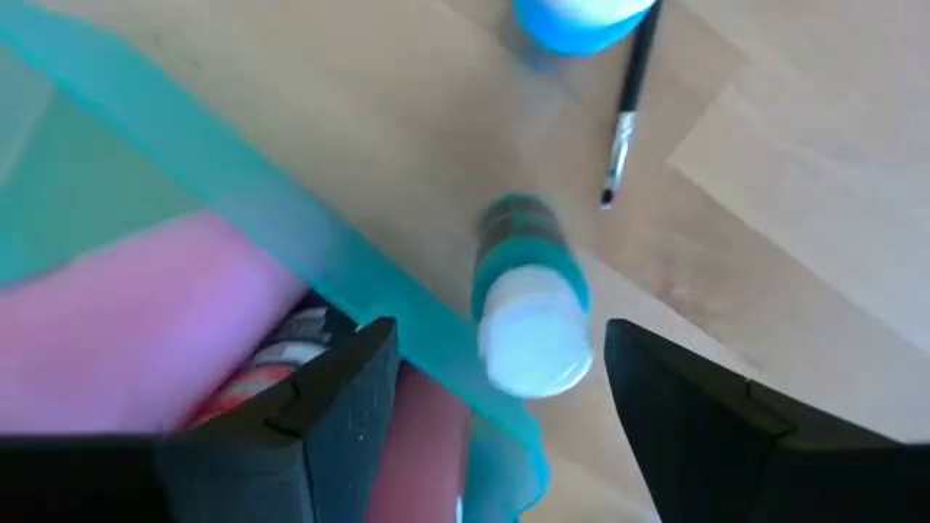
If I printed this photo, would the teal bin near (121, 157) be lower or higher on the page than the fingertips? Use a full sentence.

In the photo, the teal bin near (121, 157) appears higher than the fingertips.

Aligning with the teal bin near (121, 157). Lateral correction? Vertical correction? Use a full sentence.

Aligning the claw with the teal bin in the end effector's frame takes 16 centimetres to the left and 3 centimetres up.

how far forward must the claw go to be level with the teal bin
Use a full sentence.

The forward offset of the teal bin from the gripper's fingertips along the gripper's axis is 11 centimetres.

